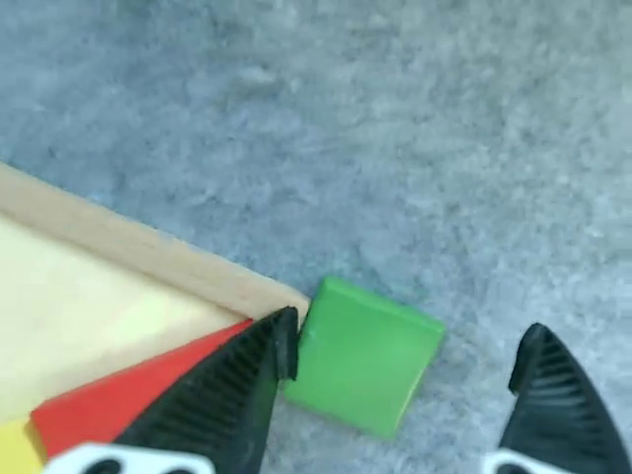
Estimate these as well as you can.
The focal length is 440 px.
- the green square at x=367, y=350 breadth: 33 mm
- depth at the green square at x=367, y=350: 119 mm
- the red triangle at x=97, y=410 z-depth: 122 mm
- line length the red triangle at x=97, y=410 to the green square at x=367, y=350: 76 mm
